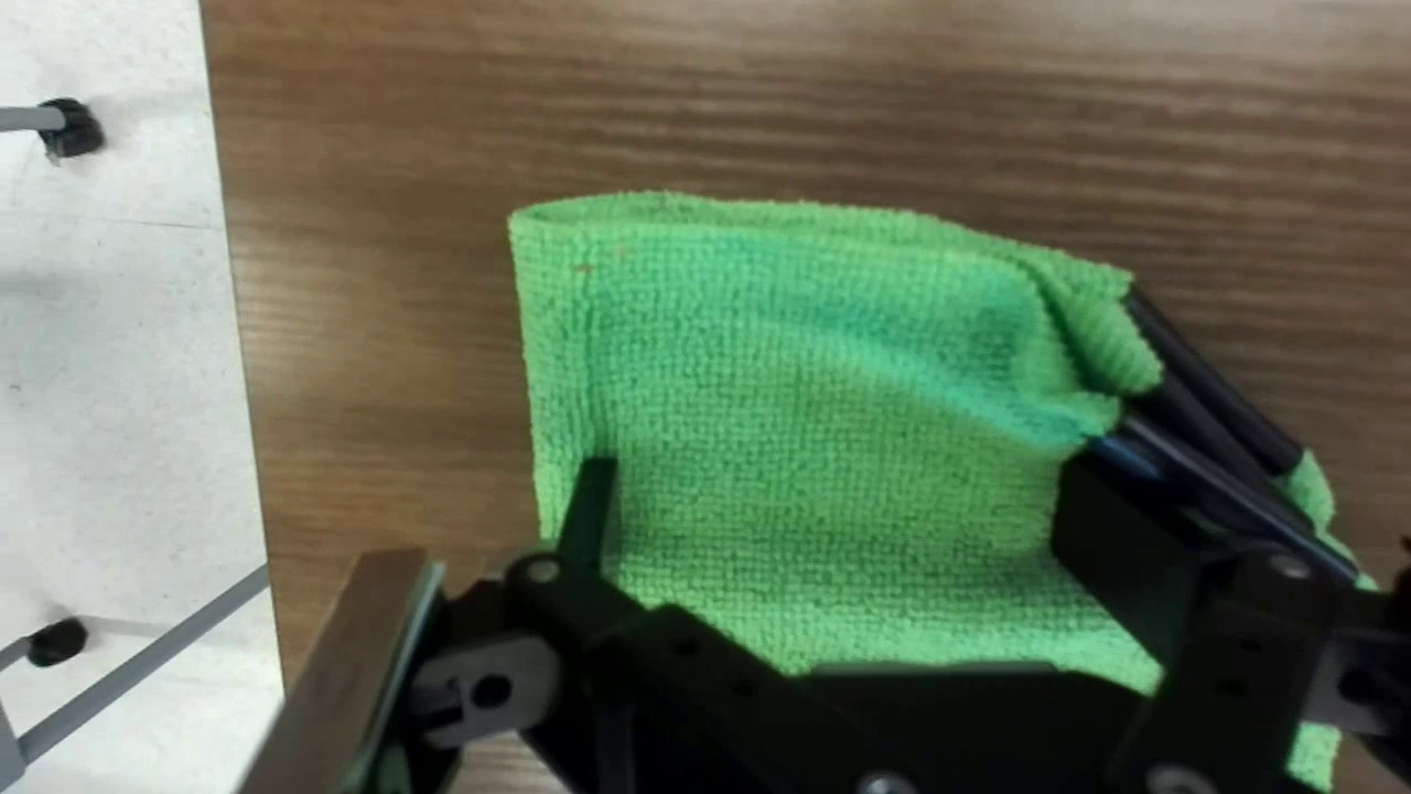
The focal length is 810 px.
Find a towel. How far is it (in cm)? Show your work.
Pixel: (840, 371)
Edges: (532, 422), (1077, 451)
Span in the image = √((1077 − 532)² + (451 − 422)²) = 546 px
Actual span ≈ 9.9 cm
Distance = focal length × actual span / span in the image = 810 × 9.9 / 546 = 14.7 cm
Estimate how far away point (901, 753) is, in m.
0.07
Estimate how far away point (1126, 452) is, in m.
0.13
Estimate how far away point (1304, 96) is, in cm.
13.8
